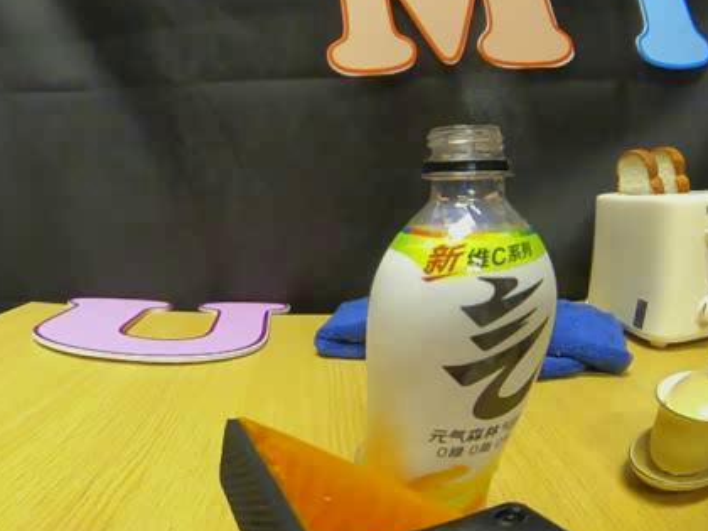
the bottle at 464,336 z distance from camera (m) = 0.193
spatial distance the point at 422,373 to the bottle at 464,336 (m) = 0.022
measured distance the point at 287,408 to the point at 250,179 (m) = 0.439
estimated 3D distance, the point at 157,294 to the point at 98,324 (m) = 0.168
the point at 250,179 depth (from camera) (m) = 0.767
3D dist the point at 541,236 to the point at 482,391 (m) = 0.665
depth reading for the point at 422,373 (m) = 0.201
